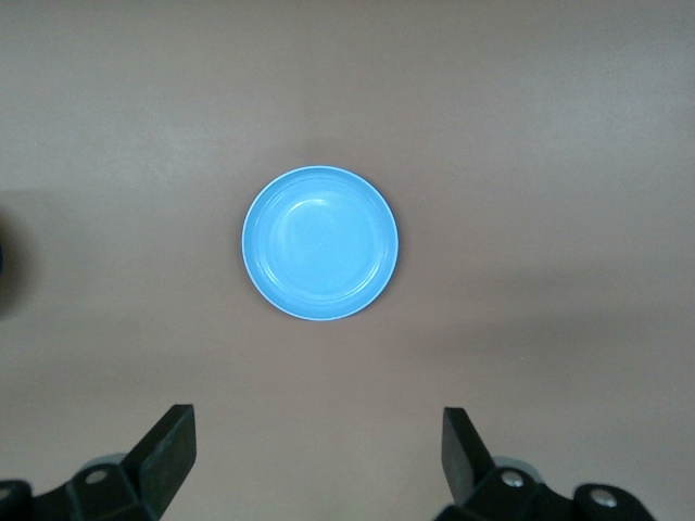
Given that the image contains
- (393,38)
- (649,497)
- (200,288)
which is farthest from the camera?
(649,497)

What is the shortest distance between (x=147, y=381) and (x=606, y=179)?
0.682m

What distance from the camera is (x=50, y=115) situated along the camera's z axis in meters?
0.537

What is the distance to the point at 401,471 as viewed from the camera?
0.609 m

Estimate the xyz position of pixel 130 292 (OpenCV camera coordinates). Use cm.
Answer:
(-30.0, 4.1, 57.1)

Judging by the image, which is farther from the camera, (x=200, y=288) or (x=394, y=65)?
(x=200, y=288)

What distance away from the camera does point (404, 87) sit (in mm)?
528

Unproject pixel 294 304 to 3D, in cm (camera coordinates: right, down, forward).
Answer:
(-7.3, 5.6, 55.9)

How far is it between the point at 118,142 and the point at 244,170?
0.168 metres

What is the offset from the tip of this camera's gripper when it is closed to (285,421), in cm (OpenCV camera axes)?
(-8.2, 16.8, 43.4)

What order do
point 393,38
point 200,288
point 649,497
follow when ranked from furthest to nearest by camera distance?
point 649,497, point 200,288, point 393,38

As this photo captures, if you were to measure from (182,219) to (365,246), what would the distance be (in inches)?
9.63

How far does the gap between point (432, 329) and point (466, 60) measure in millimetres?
351

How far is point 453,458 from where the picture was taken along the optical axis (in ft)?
0.430

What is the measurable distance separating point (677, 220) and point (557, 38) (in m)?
0.286

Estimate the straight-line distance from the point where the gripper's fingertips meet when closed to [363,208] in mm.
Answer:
403

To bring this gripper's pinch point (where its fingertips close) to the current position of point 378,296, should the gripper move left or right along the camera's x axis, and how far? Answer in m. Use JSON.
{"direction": "right", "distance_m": 0.049}

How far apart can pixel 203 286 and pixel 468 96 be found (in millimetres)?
427

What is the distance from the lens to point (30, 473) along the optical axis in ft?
2.012

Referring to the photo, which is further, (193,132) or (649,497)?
(649,497)

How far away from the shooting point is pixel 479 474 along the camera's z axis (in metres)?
0.112

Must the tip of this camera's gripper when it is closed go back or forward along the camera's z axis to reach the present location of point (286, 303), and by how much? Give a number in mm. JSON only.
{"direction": "forward", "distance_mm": 393}

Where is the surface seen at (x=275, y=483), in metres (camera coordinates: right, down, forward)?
(-0.110, 0.325, 0.613)

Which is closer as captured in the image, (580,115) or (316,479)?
(580,115)

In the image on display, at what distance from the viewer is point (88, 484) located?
0.101 metres

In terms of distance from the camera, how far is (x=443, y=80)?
0.527 metres

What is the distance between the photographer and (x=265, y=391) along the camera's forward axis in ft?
1.939
